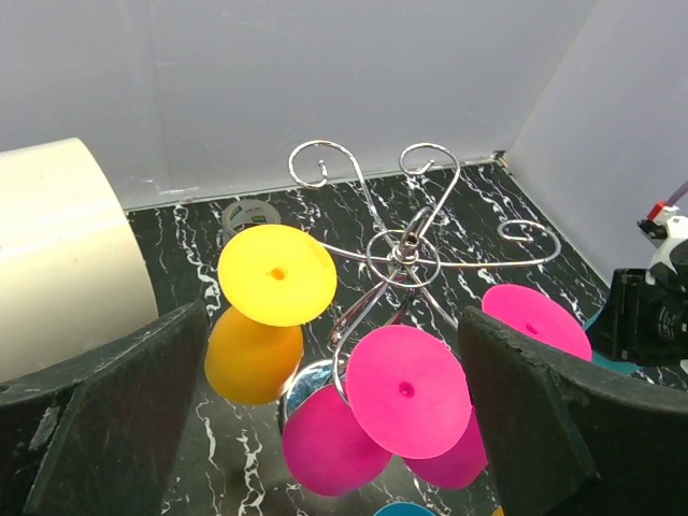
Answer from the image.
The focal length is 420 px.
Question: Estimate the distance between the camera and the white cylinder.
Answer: 15.3 inches

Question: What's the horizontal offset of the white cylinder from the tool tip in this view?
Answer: left 9.5 inches

